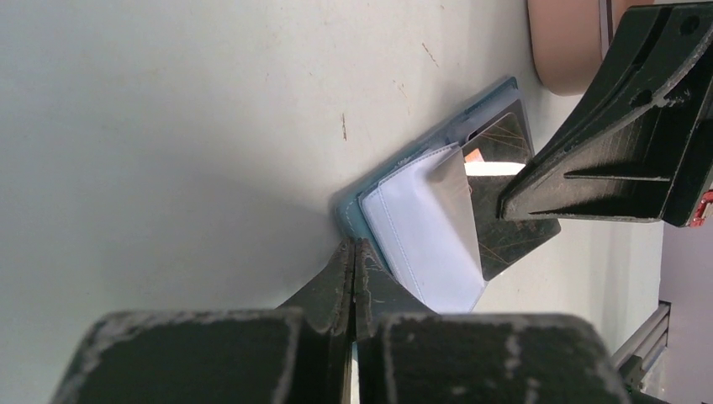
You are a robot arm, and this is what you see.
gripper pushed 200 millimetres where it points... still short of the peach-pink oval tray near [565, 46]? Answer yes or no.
No
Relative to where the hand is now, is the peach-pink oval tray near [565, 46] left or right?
It's right for the peach-pink oval tray near [565, 46].
